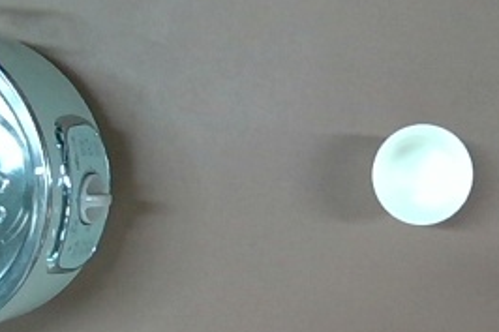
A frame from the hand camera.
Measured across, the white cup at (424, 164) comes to 7.7 cm.
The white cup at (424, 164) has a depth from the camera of 58.4 cm.
